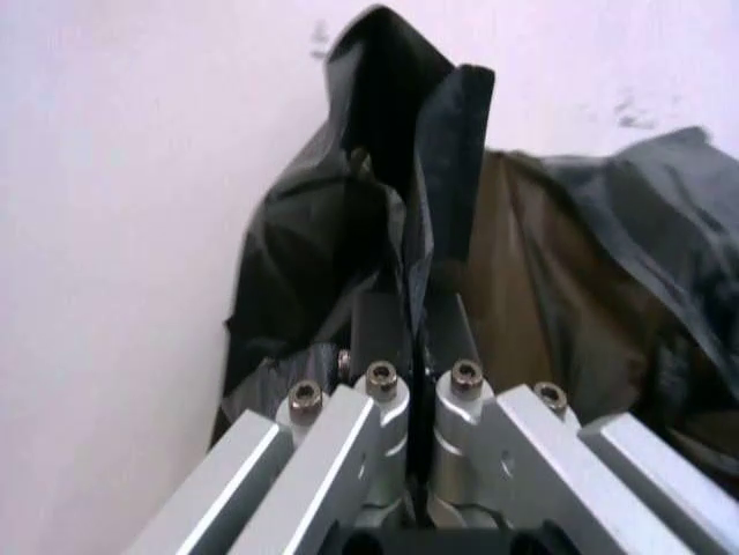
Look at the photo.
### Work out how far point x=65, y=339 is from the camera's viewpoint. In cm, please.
34.2 centimeters

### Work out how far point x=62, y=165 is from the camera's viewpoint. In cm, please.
31.4 centimeters

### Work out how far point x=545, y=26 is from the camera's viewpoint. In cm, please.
53.0 centimeters

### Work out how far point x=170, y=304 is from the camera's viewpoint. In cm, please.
37.8 centimeters

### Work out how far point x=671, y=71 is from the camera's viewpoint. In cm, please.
68.6 centimeters

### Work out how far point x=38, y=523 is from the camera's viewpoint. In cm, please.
36.5 centimeters

